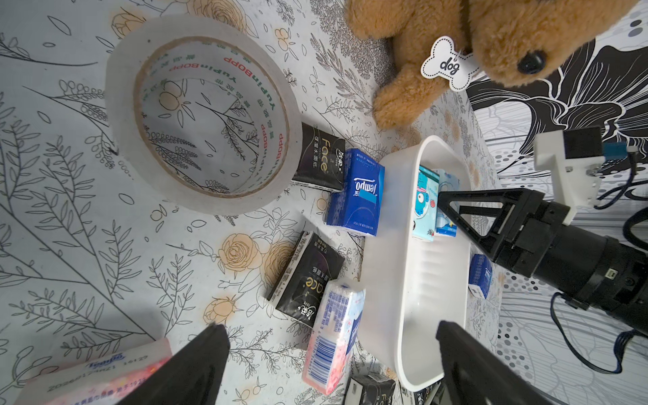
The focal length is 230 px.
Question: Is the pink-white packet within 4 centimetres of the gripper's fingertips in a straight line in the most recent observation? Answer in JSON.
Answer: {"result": false}

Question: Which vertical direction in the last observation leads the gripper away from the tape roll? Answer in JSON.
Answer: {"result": "down"}

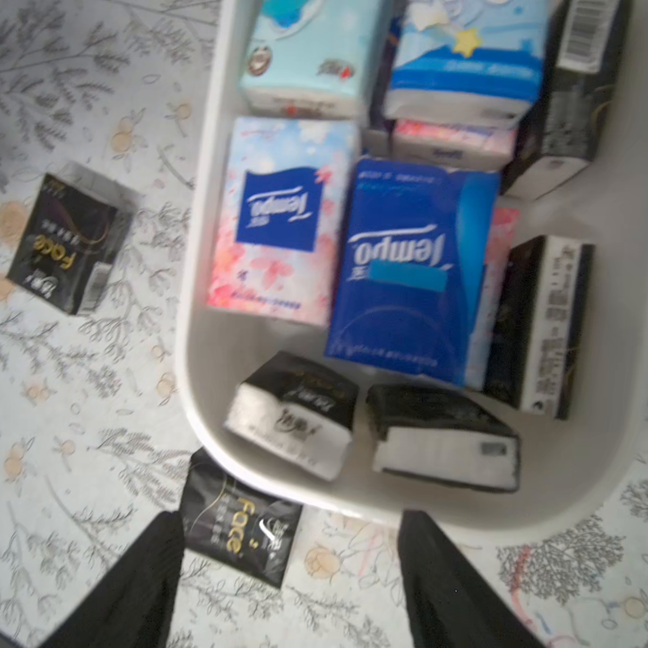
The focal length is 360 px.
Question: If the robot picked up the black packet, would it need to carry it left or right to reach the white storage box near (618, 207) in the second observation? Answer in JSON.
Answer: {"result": "right"}

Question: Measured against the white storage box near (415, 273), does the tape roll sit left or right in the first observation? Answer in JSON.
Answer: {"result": "left"}

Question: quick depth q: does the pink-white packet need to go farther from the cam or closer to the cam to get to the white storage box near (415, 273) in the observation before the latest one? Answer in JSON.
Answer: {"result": "farther"}

